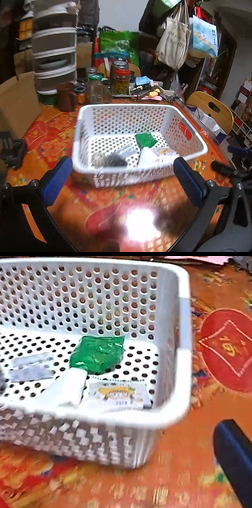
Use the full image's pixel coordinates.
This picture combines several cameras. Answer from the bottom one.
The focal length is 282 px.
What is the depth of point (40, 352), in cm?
38.0
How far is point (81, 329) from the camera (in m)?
0.393
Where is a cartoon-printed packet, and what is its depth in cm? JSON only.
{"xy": [117, 394], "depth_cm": 29.5}
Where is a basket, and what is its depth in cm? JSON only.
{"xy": [63, 417], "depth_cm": 17.6}
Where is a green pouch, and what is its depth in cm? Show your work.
Pixel: (97, 352)
Edges: (71, 354), (122, 356)
Span in pixels = sqrt((122 - 71)^2 + (356 - 354)^2) = 51 px
Actual span ≈ 6.5 cm
Distance from the camera = focal length * actual span / span in pixels = 282 * 6.5 / 51 = 35.9 cm
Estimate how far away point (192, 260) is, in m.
0.555
